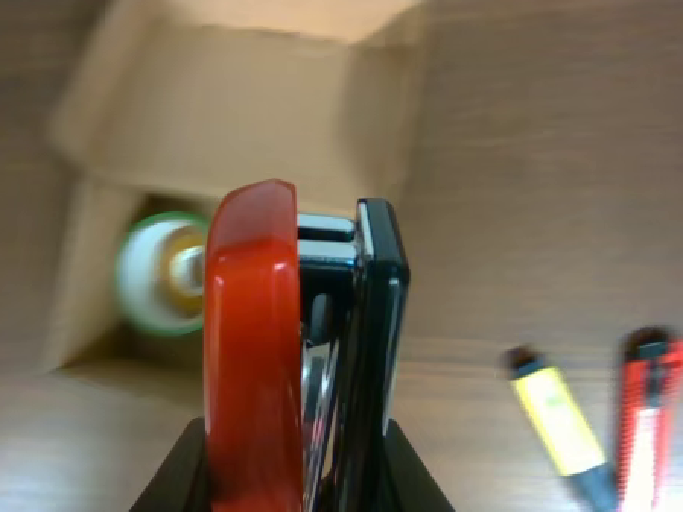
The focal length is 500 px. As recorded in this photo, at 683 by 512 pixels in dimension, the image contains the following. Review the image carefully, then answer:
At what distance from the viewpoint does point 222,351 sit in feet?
0.22

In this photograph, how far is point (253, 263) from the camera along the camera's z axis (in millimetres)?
66

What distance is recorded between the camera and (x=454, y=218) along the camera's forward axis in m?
0.38

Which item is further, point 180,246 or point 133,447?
point 133,447

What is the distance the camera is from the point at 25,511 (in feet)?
1.34

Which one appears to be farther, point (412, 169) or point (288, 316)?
point (412, 169)

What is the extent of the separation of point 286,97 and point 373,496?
0.36 meters

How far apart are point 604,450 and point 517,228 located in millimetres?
172

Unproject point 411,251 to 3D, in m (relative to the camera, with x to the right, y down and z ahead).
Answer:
(0.053, -0.003, 0.385)

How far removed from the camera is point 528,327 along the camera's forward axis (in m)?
0.38

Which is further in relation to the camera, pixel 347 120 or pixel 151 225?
pixel 347 120

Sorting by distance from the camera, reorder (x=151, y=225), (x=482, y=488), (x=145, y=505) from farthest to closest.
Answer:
1. (x=482, y=488)
2. (x=151, y=225)
3. (x=145, y=505)

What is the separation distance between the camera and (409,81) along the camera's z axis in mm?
387

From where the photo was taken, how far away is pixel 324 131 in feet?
1.28

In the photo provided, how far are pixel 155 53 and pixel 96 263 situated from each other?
183 mm

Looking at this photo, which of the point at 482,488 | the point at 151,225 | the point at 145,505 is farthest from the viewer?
the point at 482,488

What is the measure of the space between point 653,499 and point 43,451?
0.48 meters

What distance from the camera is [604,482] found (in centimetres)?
35.8

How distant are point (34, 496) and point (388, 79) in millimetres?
466

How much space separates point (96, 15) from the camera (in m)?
0.41

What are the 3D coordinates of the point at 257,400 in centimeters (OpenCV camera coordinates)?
(-1.2, 2.0, 6.8)

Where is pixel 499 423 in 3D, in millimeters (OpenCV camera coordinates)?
(117, 125, 378)

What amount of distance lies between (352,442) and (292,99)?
35.3 cm
